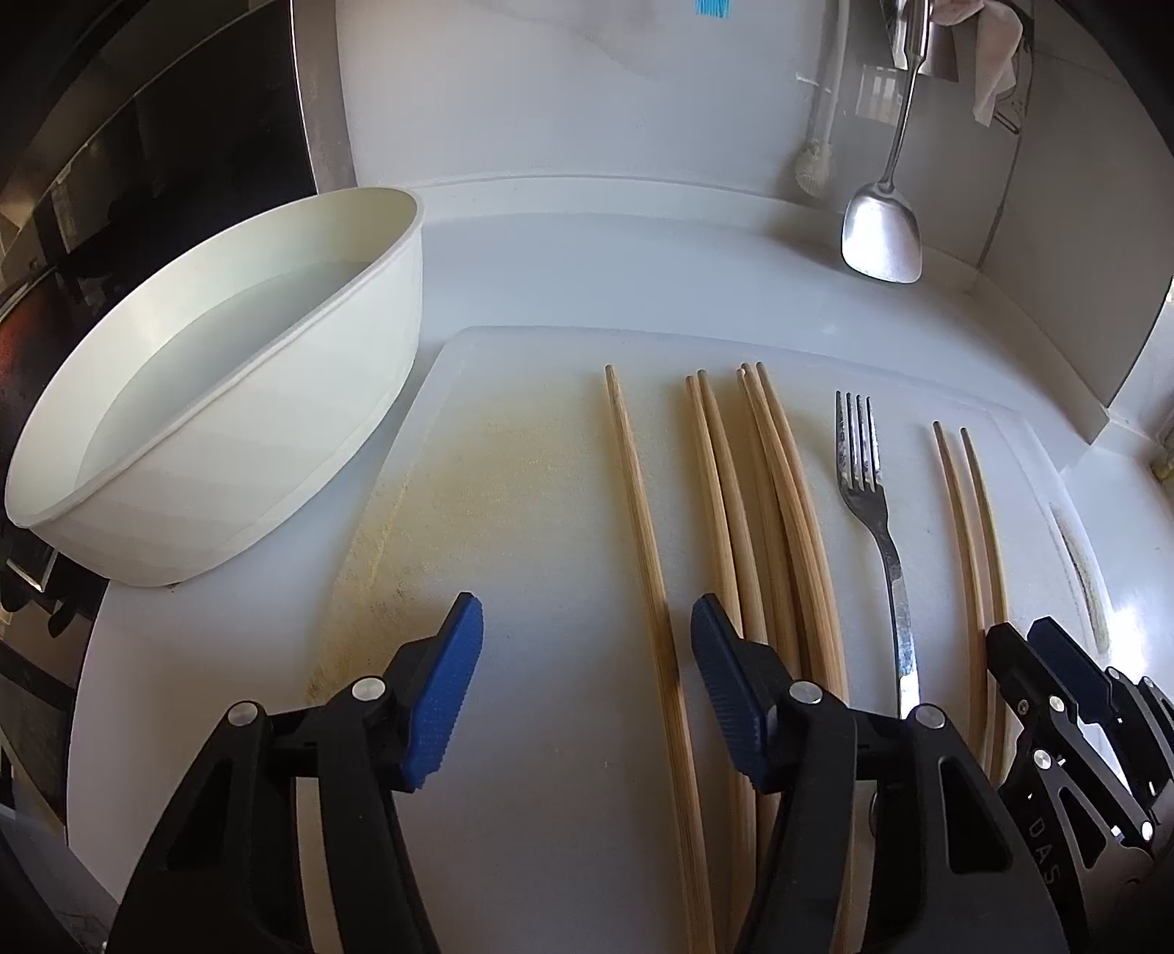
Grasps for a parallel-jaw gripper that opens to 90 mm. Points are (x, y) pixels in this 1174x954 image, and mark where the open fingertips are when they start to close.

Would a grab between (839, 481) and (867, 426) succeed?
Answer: No

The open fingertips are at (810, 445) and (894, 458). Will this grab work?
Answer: Yes

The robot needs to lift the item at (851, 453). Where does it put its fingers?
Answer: [[813, 437], [887, 453]]

